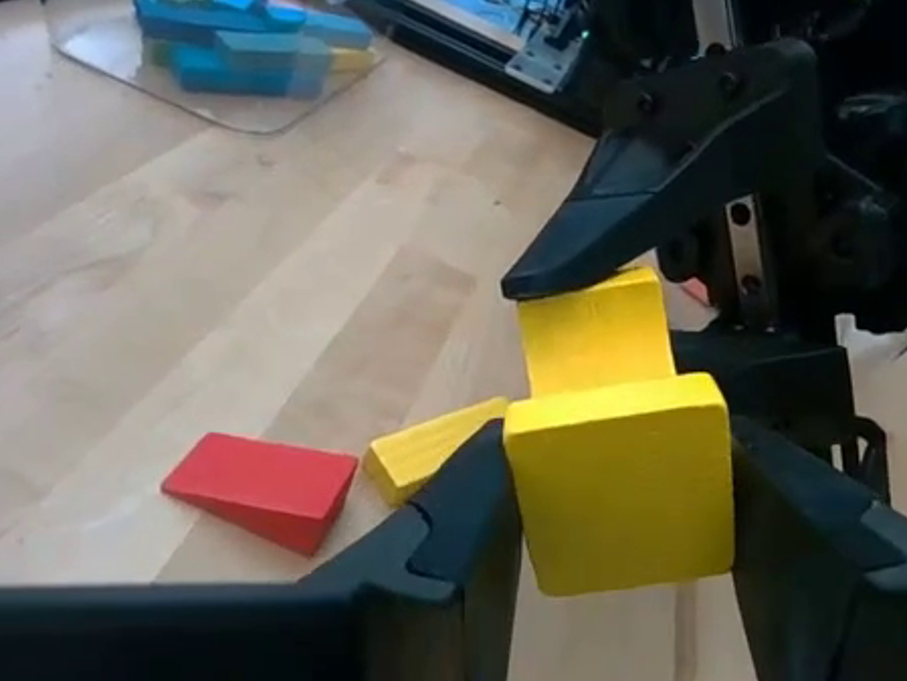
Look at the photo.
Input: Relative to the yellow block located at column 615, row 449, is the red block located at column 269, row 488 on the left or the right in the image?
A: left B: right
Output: A
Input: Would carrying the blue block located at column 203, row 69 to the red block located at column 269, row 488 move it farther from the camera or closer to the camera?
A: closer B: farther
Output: A
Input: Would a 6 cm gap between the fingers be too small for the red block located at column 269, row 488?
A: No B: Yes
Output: A
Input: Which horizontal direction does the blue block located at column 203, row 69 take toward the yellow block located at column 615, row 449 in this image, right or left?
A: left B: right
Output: B
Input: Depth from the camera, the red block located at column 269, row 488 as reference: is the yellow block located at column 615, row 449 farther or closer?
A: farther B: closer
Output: B
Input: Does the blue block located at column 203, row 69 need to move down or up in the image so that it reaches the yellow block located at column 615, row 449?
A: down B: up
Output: A
